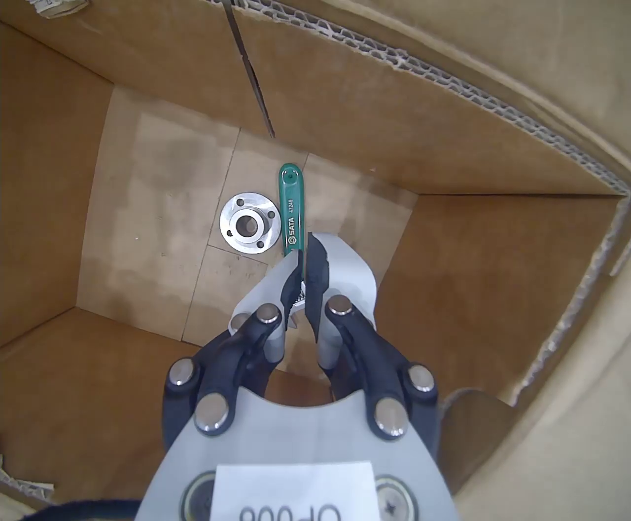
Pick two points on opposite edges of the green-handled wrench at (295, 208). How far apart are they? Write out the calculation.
Physical size ≈ 2.2 cm
Edges: (280, 209), (304, 208)
Apparent size = sqrt((304 - 280)^2 + (209 - 208)^2) = 24 px
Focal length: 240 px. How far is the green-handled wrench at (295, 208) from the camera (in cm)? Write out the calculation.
Depth = focal length * physical size / apparent size = 240 * 2.2 / 24 = 22.0 cm
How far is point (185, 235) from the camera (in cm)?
22.5
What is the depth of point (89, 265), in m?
0.228
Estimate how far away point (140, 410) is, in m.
0.169
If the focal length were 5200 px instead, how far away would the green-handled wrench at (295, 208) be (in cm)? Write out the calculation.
Depth = focal length * physical size / apparent size = 5200 * 2.2 / 24 = 476.7 cm
